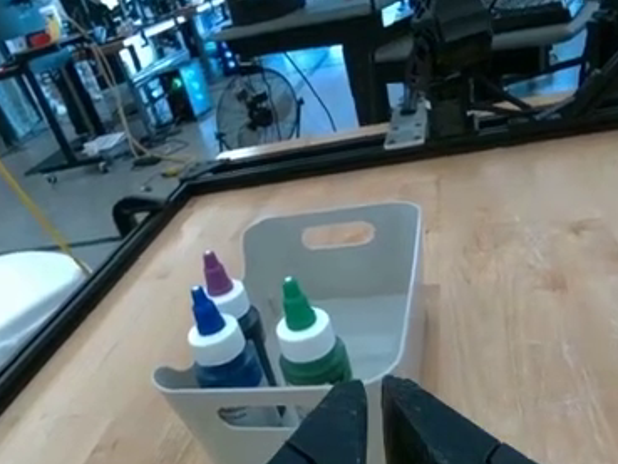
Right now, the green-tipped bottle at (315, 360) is 15.6 cm from the gripper tips.
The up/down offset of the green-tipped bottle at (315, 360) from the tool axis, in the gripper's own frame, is 6.3 cm down.
